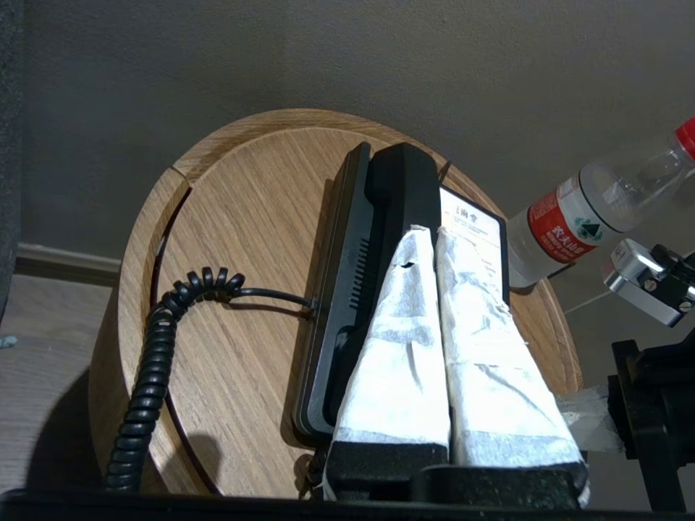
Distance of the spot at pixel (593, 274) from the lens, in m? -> around 0.978m
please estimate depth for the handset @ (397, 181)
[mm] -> around 314mm
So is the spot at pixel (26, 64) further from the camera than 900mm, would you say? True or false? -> false
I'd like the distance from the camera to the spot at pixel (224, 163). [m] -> around 0.351m
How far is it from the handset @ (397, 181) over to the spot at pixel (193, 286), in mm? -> around 142mm
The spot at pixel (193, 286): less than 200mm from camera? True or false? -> false
